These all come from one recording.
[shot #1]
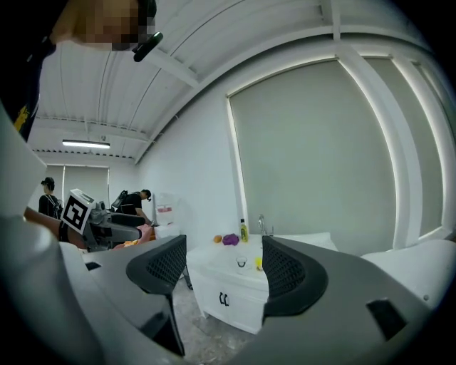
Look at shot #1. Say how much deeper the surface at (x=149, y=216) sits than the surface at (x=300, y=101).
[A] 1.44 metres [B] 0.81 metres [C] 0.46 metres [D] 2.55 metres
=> A
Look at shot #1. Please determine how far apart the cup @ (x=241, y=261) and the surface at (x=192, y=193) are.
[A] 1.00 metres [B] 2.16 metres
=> A
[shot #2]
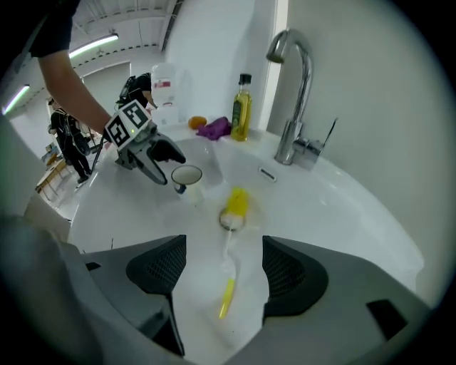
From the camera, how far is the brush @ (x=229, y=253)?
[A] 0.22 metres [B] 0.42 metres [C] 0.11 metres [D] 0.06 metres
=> A
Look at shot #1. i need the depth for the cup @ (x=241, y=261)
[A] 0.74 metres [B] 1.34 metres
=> A
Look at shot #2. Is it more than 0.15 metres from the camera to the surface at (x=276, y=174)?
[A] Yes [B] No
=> A
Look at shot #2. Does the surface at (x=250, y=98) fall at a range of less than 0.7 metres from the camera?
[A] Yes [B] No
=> A
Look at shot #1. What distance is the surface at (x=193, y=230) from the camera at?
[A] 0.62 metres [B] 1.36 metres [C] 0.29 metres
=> B
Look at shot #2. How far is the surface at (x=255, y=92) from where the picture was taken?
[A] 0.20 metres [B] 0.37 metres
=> B
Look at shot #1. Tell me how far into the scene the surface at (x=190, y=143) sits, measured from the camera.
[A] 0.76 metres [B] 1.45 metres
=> B
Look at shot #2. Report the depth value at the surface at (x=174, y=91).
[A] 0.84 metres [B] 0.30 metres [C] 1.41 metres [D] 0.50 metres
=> A
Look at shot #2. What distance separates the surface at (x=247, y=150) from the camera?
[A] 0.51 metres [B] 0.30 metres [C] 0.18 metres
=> B
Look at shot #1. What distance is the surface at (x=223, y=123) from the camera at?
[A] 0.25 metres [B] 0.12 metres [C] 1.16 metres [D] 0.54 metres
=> C
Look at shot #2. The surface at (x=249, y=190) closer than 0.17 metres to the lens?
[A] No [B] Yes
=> A
